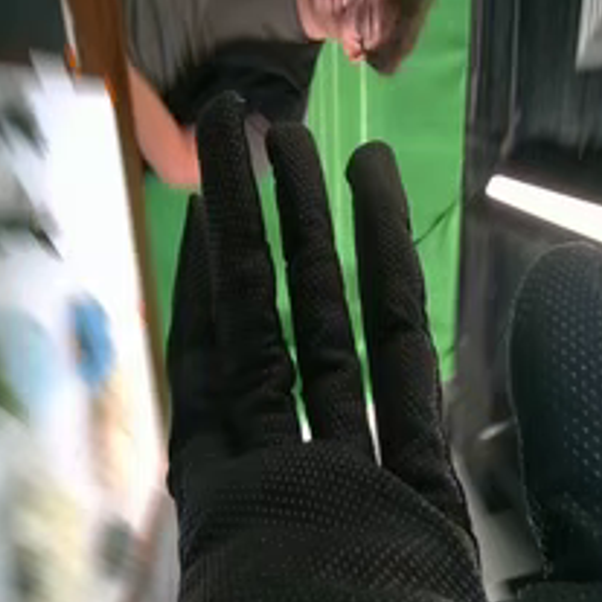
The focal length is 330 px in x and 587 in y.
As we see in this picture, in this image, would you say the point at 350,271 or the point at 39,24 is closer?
the point at 39,24

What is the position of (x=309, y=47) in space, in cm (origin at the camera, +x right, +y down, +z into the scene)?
(2.1, -33.9, 77.7)

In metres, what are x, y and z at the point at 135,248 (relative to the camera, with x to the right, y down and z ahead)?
(-0.218, -0.039, 0.437)

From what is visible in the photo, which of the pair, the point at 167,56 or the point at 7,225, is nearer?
the point at 7,225

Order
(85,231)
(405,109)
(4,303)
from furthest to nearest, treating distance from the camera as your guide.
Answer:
(405,109) → (85,231) → (4,303)

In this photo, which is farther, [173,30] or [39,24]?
[173,30]

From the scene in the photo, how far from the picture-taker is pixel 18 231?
25.1cm

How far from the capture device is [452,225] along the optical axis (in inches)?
54.88

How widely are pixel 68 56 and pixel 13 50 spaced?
6.9cm

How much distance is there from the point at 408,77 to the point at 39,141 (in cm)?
130.8

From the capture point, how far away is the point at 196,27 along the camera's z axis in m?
0.704

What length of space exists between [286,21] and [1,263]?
62.7 centimetres

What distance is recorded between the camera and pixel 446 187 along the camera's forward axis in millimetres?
1386

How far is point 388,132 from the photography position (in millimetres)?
1346

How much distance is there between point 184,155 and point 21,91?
0.523 m

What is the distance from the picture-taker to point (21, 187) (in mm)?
254

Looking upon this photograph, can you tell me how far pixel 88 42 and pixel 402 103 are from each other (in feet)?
3.977

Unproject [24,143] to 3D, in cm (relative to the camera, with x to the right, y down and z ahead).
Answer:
(-21.4, -6.8, 25.9)

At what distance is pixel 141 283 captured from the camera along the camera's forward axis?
0.448m

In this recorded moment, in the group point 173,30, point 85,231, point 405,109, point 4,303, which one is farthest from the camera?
point 405,109

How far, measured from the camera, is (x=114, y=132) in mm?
396

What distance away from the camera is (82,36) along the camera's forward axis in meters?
0.340

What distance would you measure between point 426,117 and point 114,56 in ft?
4.058
